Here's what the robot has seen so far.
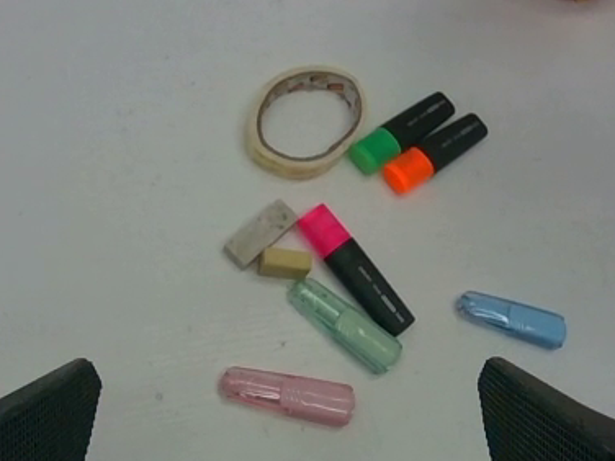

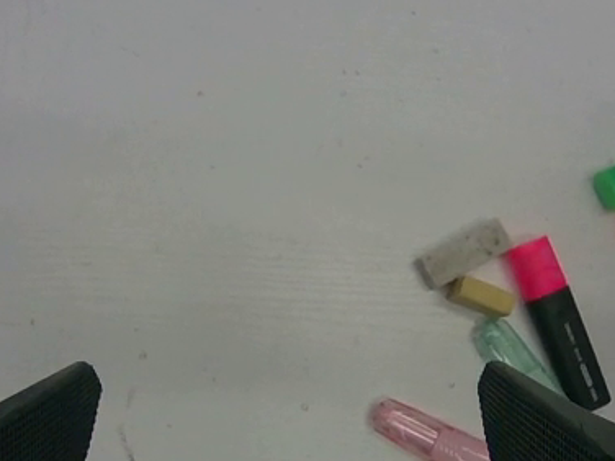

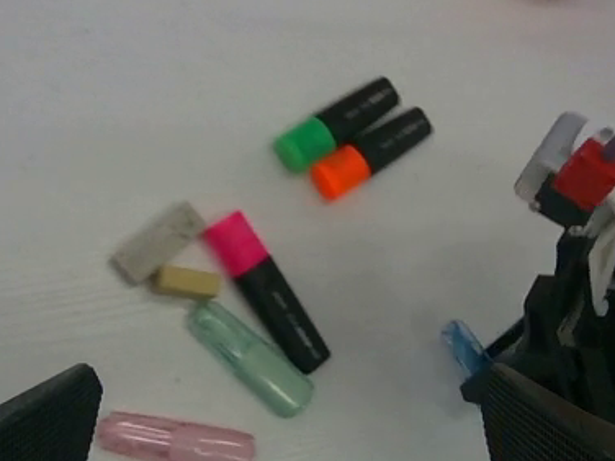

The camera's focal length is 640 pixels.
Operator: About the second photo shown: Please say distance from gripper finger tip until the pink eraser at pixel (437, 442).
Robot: 22.1 centimetres
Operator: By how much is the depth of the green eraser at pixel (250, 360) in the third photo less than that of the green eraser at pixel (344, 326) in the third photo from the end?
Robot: 6.1 centimetres
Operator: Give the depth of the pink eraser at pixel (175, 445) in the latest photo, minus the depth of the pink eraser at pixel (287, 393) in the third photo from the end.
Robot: -6.2 centimetres
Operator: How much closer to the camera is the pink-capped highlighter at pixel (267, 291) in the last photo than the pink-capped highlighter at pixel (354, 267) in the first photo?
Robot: 6.6 centimetres
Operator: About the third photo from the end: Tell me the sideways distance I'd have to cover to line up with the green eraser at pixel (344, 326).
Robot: right: 2.8 centimetres
